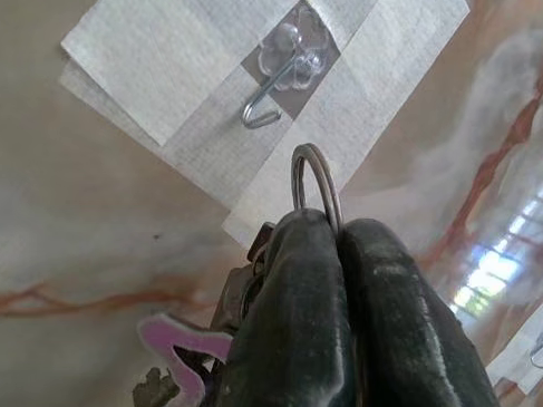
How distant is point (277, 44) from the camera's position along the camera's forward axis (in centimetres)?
12.7

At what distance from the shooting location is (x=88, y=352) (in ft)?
0.47

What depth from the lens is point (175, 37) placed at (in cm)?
11.4

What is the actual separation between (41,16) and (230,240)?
0.08 m

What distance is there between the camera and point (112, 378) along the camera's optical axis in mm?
152

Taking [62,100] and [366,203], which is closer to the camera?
[62,100]

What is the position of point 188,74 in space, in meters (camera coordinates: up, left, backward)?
(0.034, 0.022, -0.120)

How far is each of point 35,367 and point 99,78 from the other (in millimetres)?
89

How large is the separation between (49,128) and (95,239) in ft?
0.11

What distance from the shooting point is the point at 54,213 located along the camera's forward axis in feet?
0.39

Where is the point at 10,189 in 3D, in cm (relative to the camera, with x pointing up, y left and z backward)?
(0.4, 6.4, -11.3)

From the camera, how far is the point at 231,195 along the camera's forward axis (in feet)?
0.47

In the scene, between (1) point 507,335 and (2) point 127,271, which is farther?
(1) point 507,335

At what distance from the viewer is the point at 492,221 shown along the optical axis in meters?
0.22

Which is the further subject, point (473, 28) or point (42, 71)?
point (473, 28)

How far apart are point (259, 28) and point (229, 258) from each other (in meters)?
0.07

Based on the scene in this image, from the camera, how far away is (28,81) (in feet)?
0.34

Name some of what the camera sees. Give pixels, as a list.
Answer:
- taped wire hook (261,94)
